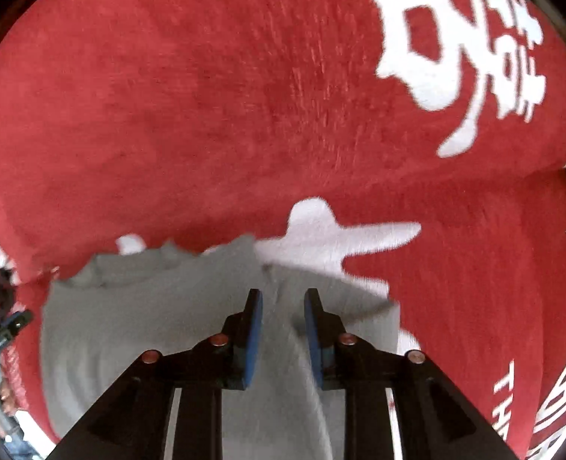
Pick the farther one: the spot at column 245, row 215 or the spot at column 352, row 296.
spot at column 245, row 215

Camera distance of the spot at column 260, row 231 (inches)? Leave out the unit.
8.0

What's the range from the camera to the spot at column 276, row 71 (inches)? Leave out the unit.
3.4

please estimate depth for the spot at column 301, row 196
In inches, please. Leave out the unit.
7.1

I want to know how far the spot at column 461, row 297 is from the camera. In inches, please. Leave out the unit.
5.8

